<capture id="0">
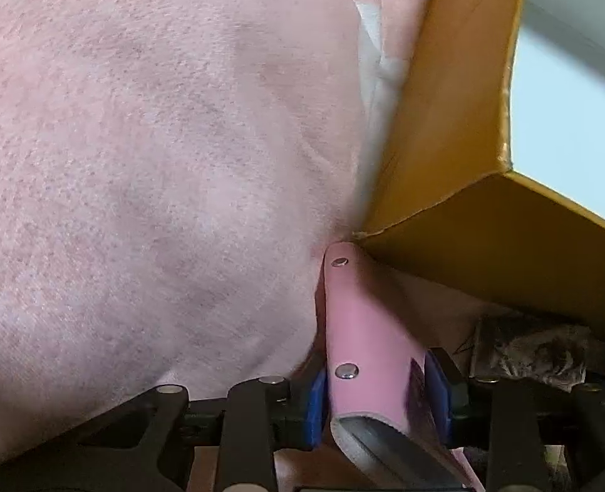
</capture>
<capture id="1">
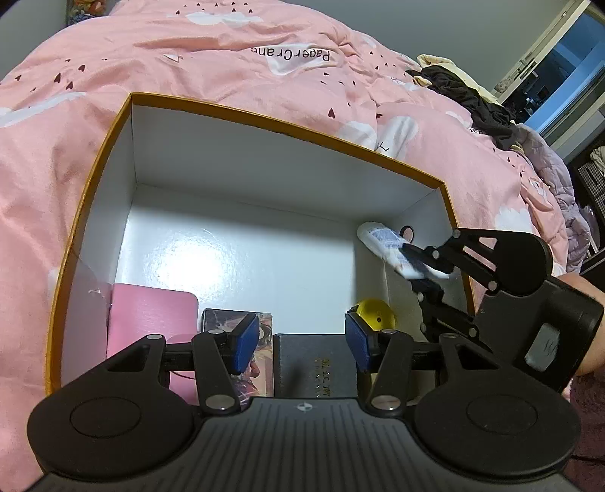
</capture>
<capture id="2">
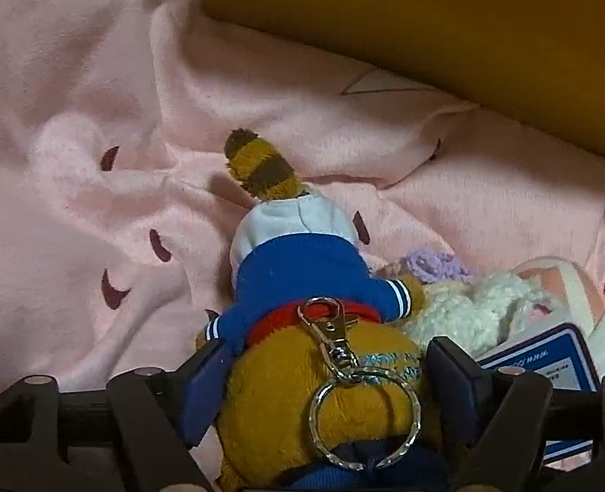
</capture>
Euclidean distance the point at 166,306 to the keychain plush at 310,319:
2in
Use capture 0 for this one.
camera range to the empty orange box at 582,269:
6in
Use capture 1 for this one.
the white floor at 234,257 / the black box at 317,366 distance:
5in
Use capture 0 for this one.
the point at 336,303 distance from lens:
6in
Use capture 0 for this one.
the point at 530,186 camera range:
4in
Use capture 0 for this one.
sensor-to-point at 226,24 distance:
4in
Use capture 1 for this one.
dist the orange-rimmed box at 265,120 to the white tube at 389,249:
7in
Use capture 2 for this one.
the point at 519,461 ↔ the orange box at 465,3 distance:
7in
